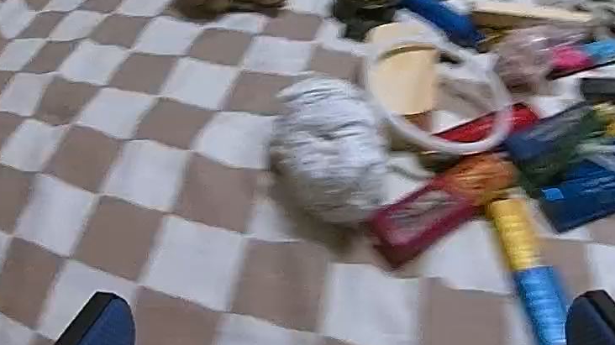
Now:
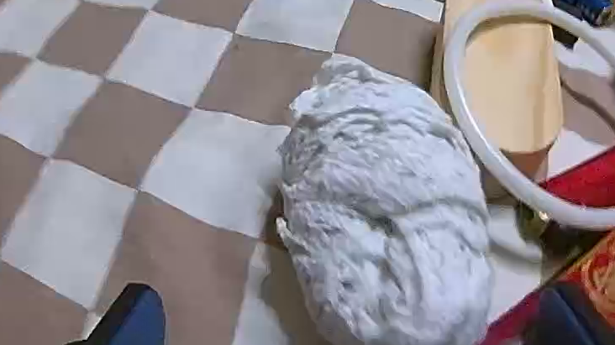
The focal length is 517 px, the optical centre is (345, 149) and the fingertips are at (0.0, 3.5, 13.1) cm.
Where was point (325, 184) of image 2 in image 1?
[296, 123]
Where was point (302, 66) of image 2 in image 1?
[284, 83]
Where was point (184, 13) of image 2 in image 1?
[205, 58]
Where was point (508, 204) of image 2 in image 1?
[407, 149]
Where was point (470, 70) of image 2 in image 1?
[380, 76]
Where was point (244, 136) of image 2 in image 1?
[252, 123]
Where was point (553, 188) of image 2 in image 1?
[433, 138]
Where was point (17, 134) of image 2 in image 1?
[104, 129]
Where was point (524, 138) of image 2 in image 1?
[410, 107]
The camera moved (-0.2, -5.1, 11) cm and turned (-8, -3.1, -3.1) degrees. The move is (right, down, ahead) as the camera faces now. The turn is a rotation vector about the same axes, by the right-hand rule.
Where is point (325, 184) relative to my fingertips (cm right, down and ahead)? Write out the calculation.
In image 1: (296, 123)
Lens distortion: small
With the camera's turn undone = (296, 123) rotated by (8, 3.1, 3.1) degrees = (327, 48)
Shift in y = 48 − 184 = -136 px
Pixels from centre = 48 − 149 = -101 px
Depth = (focal length × move down − pixels from centre × move ahead) / shift = (517 × (-5.1) − (-101) × 11) / (-136) = (-2636.7 − (-1111)) / (-136) = -1525.7 / (-136) = 11.2 cm
Right of the camera = (x − centre x) × depth / focal length = (325 − 345) × 11.2 / 517 = -0.4 cm
Down from the camera = (y − centre y) × depth / focal length = (184 − 149) × 11.2 / 517 = 0.8 cm
Offset = (right, down, depth) − fingertips = (-0.4, 0.8, 11.2) − (0.0, 3.5, 13.1) = (-0.4, -2.7, -1.9) cm
Would the fingertips close on that exact spot? no
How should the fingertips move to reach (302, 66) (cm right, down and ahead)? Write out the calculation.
In image 1: (284, 83)
Lens distortion: small
With the camera's turn undone = (284, 83) rotated by (8, 3.1, 3.1) degrees = (317, 6)
Shift in y = 6 − 66 = -60 px
Pixels from centre = 6 − 149 = -143 px
Depth = (focal length × move down − pixels from centre × move ahead) / shift = (517 × (-5.1) − (-143) × 11) / (-60) = (-2636.7 − (-1573)) / (-60) = -1063.7 / (-60) = 17.7 cm
Right of the camera = (x − centre x) × depth / focal length = (302 − 345) × 17.7 / 517 = -1.5 cm
Down from the camera = (y − centre y) × depth / focal length = (66 − 149) × 17.7 / 517 = -2.8 cm
Offset = (right, down, depth) − fingertips = (-1.5, -2.8, 17.7) − (0.0, 3.5, 13.1) = (-1.5, -6.3, 4.6) cm
Would the fingertips close on that exact spot? no
